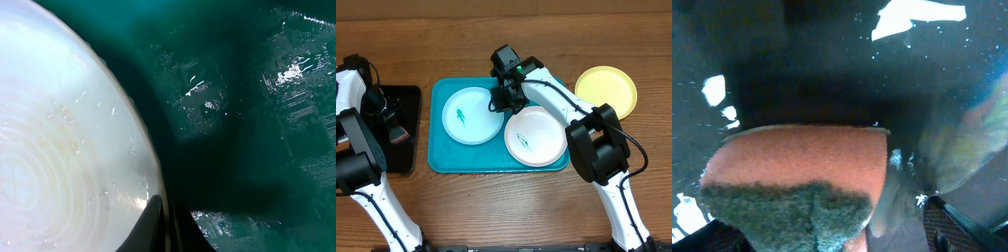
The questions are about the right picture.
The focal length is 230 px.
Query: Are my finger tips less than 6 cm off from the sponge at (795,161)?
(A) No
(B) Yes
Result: (B)
